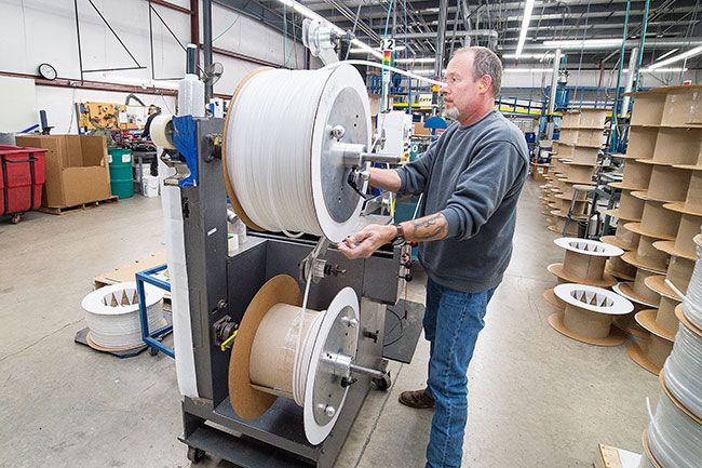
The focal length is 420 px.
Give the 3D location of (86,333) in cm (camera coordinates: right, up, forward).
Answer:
(-152, -57, 241)

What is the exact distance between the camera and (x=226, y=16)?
9.39 metres

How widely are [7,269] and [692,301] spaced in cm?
431

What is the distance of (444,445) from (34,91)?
22.6ft

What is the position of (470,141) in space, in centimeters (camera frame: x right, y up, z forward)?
(40, 31, 139)

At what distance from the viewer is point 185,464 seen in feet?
5.22

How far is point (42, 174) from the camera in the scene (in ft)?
15.9

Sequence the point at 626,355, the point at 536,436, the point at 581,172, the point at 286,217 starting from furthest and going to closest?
1. the point at 581,172
2. the point at 626,355
3. the point at 536,436
4. the point at 286,217

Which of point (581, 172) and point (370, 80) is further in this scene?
point (370, 80)

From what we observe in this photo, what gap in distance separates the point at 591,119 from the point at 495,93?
4691 millimetres

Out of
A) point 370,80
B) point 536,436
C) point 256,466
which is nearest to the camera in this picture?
point 256,466

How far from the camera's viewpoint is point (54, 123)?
650cm

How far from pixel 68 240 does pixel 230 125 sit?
3954mm

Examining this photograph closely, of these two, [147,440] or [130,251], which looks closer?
[147,440]

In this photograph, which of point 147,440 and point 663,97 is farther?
point 663,97

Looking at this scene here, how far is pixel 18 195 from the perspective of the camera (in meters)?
4.63

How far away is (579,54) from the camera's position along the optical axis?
494 inches

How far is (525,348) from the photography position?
260 centimetres

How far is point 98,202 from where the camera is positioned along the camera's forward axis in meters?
5.83

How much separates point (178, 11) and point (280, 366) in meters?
8.83

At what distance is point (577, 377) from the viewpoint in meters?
2.32

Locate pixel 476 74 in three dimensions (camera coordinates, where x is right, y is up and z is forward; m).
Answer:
(0.42, 0.53, 1.38)

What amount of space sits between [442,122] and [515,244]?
1.72m
